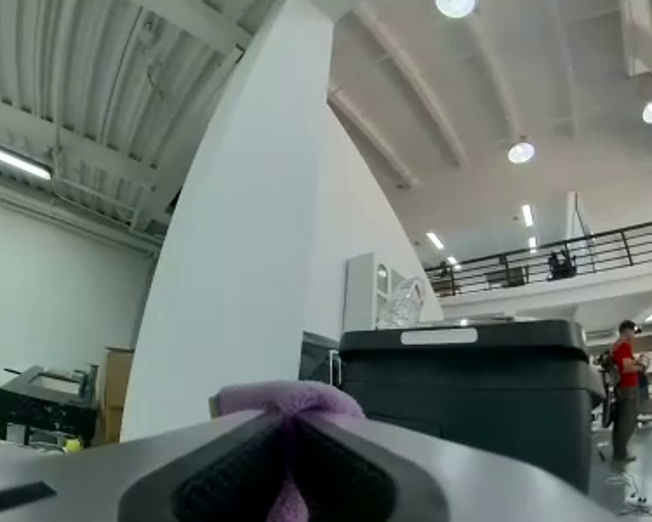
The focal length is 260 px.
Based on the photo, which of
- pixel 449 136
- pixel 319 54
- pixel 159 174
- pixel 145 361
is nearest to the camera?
pixel 145 361

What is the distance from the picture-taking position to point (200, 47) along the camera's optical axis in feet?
4.27

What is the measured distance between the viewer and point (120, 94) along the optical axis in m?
1.51

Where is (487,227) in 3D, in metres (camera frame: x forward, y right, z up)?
(5.282, 3.473, 0.764)

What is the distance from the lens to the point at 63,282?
2.38 metres

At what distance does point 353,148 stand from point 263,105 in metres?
2.66

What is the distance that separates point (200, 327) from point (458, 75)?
5.35m

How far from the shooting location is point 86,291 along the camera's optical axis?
101.31 inches

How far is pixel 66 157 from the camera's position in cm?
193.3

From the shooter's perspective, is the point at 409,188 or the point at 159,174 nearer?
the point at 159,174

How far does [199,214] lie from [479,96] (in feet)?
18.18

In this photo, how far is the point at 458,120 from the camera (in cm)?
462.8

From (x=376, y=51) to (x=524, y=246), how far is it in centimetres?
452.2

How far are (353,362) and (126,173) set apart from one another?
280.1 cm

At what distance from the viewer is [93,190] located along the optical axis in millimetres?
2385

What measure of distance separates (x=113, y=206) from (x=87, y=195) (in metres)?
0.37

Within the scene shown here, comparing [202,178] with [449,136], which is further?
[449,136]

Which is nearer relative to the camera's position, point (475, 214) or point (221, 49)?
point (221, 49)

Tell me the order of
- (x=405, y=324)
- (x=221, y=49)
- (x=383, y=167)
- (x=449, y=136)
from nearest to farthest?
(x=405, y=324), (x=221, y=49), (x=449, y=136), (x=383, y=167)

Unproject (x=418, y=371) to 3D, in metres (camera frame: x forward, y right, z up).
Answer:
(0.465, 0.179, -0.206)

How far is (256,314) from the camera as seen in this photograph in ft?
1.32

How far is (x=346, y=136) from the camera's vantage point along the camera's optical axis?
289.5cm

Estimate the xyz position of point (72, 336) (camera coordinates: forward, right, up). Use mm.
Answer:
(2291, -3120, -885)
